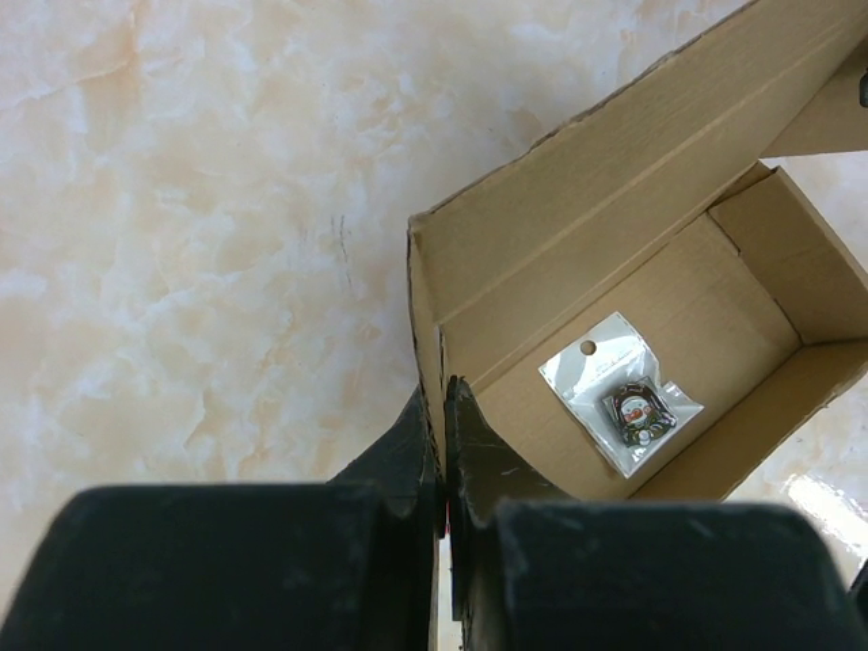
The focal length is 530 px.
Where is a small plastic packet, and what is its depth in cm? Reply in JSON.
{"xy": [604, 376], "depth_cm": 26.0}
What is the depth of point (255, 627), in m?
0.029
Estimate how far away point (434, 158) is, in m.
0.269
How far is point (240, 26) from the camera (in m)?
0.266
